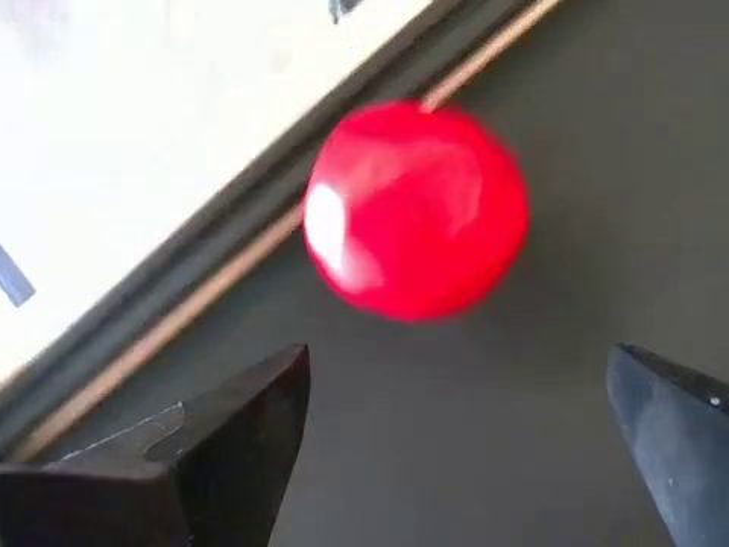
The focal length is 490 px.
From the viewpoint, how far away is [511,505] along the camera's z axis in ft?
0.60

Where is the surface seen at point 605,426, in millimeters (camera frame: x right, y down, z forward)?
(89, 57, 173)

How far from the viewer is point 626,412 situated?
92 millimetres

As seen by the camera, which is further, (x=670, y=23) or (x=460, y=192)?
(x=670, y=23)

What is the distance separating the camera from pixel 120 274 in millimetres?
191

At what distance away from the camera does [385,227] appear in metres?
0.13

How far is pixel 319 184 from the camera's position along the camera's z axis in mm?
137

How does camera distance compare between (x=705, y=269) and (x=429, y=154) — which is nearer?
(x=429, y=154)

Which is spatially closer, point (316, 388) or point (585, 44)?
point (585, 44)

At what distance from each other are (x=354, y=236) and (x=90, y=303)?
4.65 inches

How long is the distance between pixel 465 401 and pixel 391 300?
2.73 inches

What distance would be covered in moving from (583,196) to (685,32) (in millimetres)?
65

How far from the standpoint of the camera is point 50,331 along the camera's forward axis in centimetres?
20.1

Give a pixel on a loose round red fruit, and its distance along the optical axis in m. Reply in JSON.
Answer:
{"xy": [413, 211], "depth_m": 0.129}

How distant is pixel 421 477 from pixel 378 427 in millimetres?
26

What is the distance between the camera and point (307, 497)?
0.657 feet

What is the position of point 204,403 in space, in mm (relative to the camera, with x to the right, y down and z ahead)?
(-24, 20, 78)

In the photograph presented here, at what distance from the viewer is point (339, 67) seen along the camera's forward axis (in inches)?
6.54
